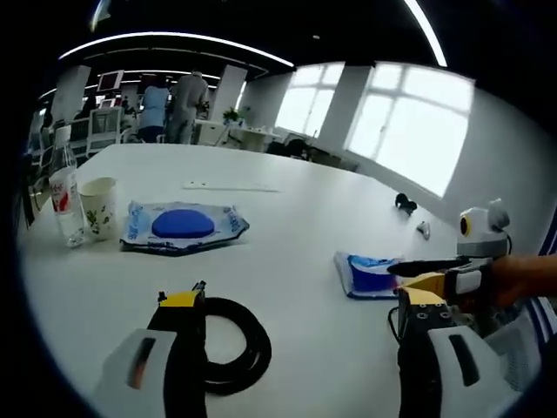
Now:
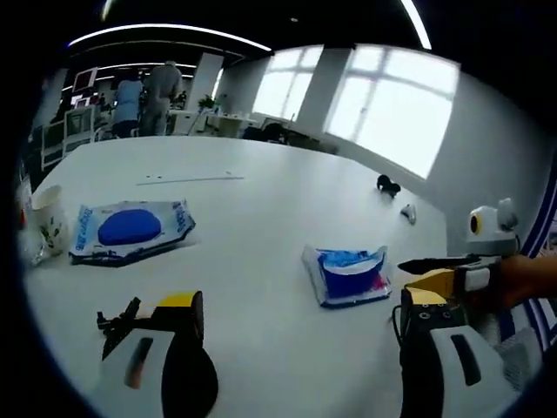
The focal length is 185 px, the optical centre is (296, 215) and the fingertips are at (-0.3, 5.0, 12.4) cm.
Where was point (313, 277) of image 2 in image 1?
[342, 276]
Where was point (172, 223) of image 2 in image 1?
[226, 224]
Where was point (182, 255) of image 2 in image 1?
[235, 252]
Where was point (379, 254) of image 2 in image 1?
[394, 261]
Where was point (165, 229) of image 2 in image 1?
[220, 228]
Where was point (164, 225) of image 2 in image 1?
[217, 225]
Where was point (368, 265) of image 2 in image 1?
[385, 268]
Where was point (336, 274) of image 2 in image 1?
[362, 271]
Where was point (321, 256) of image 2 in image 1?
[350, 256]
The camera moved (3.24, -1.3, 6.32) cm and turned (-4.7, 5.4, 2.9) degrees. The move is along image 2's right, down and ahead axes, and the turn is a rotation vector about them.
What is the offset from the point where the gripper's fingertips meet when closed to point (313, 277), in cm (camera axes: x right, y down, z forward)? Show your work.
In image 1: (342, 276)
Lens distortion: small
With the camera's turn undone = (342, 276) rotated by (4.7, -5.4, -2.9) degrees = (326, 257)
Parallax in y = 257 − 277 = -20 px
Pixels from centre = 257 − 215 = 42 px
Depth = (focal length × move down − pixels from centre × move ahead) / parallax = (185 × (-1.3) − 42 × 6.32) / (-20) = (-240.5 − 265.44) / (-20) = -505.94 / (-20) = 25.3 cm
Right of the camera ≈ 2.5 cm
Down from the camera ≈ 8.9 cm
From the fingertips = (right, down, depth) − fingertips = (2.5, 8.9, 25.3) − (-0.3, 5.0, 12.4) = (2.8, 3.9, 12.9) cm
If I closed now, would that point be between the fingertips? no
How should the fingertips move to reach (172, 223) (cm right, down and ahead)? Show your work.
In image 1: (226, 224)
Lens distortion: too large to triangulate
Depth by eye ≈ 23.2 cm
Right of the camera ≈ -18.5 cm
Down from the camera ≈ 1.2 cm
From the fingertips = (right, down, depth) − fingertips = (-18.5, 1.2, 23.2) − (-0.3, 5.0, 12.4) = (-18.2, -3.8, 10.8) cm
If I closed now, would that point be between the fingertips? no
